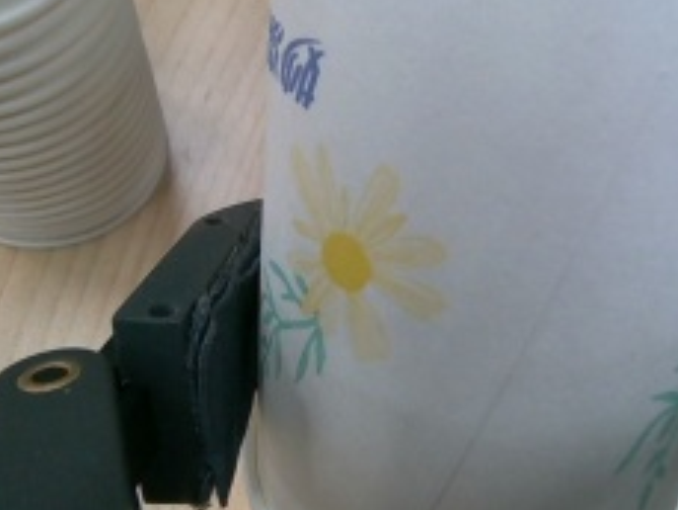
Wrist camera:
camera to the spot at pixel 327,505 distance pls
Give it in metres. It's about 0.081 m away.
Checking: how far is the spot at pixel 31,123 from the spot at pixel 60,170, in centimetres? About 2.3 cm.
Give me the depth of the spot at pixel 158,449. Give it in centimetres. Somewhere near 7.8 cm.
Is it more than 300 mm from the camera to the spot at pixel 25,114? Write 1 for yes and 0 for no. 0
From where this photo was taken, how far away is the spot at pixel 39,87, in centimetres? The depth is 14.9 cm.
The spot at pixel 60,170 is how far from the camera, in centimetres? I'd say 17.7 cm.
